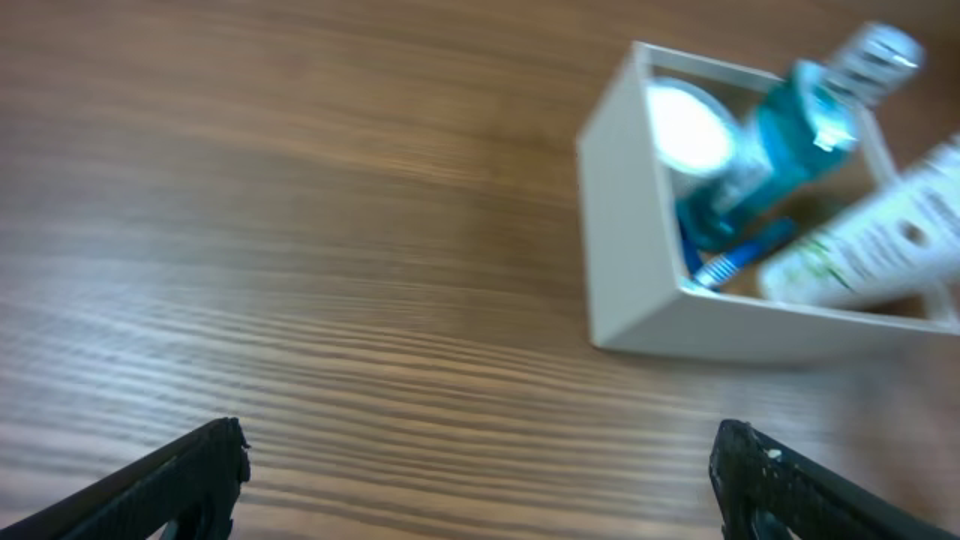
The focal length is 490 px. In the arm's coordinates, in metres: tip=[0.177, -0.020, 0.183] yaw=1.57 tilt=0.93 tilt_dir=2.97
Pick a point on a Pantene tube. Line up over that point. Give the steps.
Pantene tube: pixel (885, 249)
Where the gripper would land: (397, 484)
Offset right in the image ~ 0.259 m
Offset up in the image ~ 0.123 m
Image right, in the arm's axes = (cos(yaw), sin(yaw)) = (cos(1.57), sin(1.57)) = (0.001, 1.000)
Image up, in the arm's axes = (-sin(yaw), cos(yaw)) = (-1.000, 0.001)
Move = offset right * image right + offset up * image up = 0.259 * (0.001, 1.000) + 0.123 * (-1.000, 0.001) = (-0.123, 0.259) m
New position = tip + move = (0.177, -0.020) + (-0.123, 0.259) = (0.054, 0.239) m
Distance to move = sqrt((-0.123)**2 + 0.259**2) = 0.287 m
Lined up before moving (within 0.02 m)? 0.287 >= 0.02, so no
